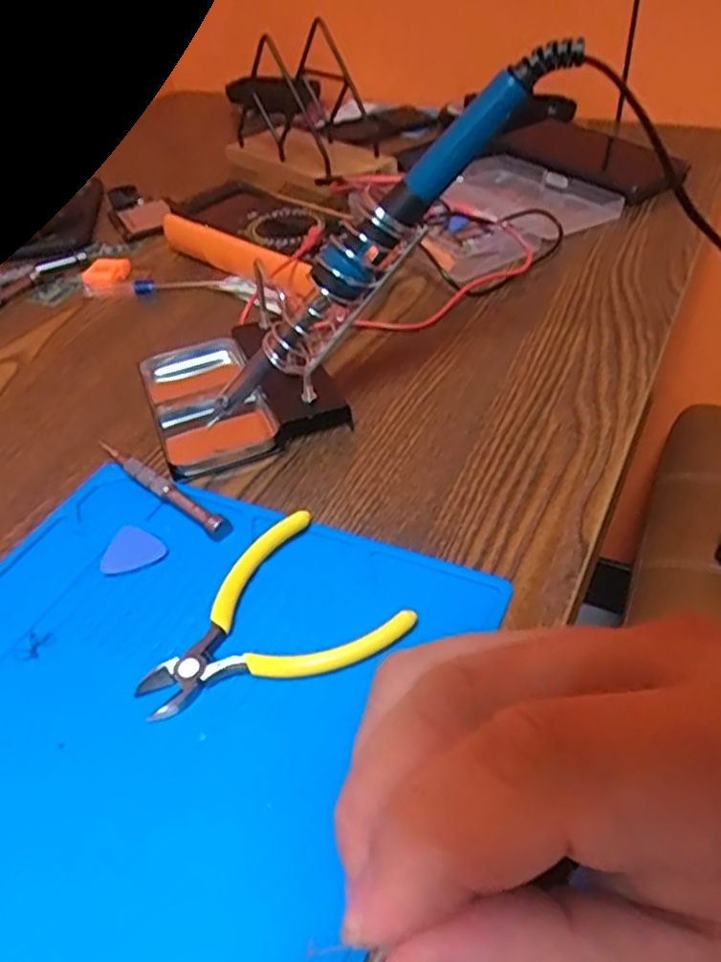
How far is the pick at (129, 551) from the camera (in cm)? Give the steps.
Edge pixels: (99, 569), (163, 542)
Physical size across the view: about 3.3 cm
Size in pixels = sqrt((163 - 99)^2 + (569 - 542)^2) = 69 px
Focal length: about 740 px
Distance from the camera = focal length * physical size / size in pixels = 740 * 3.3 / 69 = 35.4 cm
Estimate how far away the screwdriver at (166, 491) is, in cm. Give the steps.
Edge pixels: (99, 444), (228, 534)
Physical size across the view: about 8.1 cm
Size in pixels = sqrt((228 - 99)^2 + (534 - 444)^2) = 157 px
Distance from the camera = focal length * physical size / size in pixels = 740 * 8.1 / 157 = 38.2 cm
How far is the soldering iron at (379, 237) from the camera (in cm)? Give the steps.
Edge pixels: (583, 40), (211, 415)
Physical size across the view: about 25.1 cm
Size in pixels = sqrt((583 - 211)^2 + (415 - 40)^2) = 528 px
Distance from the camera = focal length * physical size / size in pixels = 740 * 25.1 / 528 = 35.2 cm
